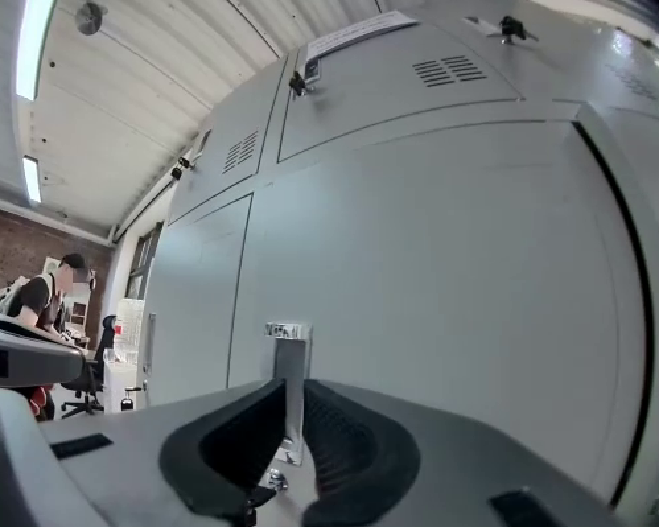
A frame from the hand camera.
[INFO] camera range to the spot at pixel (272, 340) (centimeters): 14.2
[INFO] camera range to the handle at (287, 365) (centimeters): 13.4
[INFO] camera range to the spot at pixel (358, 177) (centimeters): 15.6
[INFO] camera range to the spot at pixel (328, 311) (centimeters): 13.2
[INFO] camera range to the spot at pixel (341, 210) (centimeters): 15.2
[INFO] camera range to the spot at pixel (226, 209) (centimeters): 22.6
